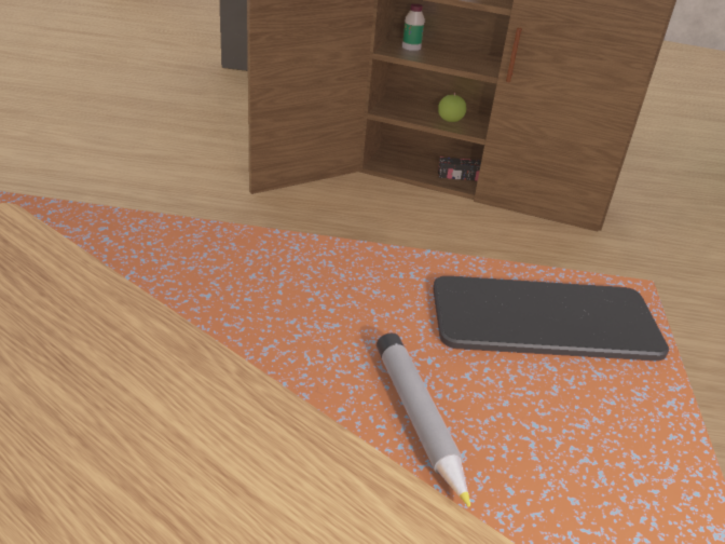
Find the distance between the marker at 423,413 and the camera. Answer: ~0.41 meters
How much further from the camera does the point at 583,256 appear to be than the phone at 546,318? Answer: ~1.28 meters
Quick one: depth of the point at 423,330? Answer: ~0.49 meters
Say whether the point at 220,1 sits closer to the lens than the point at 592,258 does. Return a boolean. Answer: false
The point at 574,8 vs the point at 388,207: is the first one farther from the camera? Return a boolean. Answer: false
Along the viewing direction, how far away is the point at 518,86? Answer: ~1.75 meters
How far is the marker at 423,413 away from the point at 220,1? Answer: ~2.37 meters
